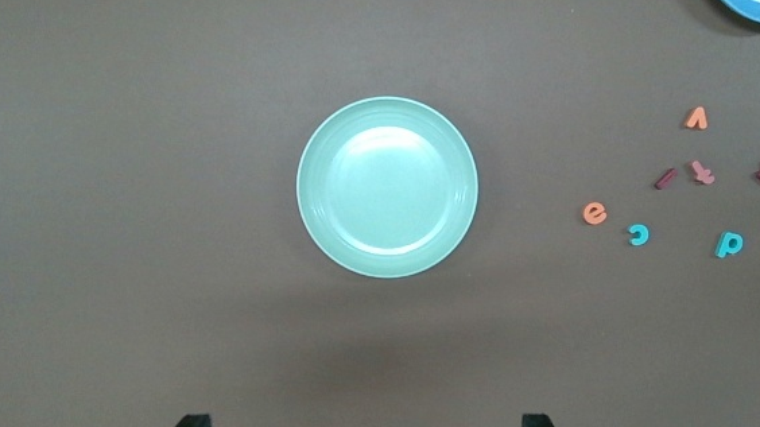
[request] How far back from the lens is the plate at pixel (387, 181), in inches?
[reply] 23 in
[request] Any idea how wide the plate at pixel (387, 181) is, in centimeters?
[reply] 20 cm
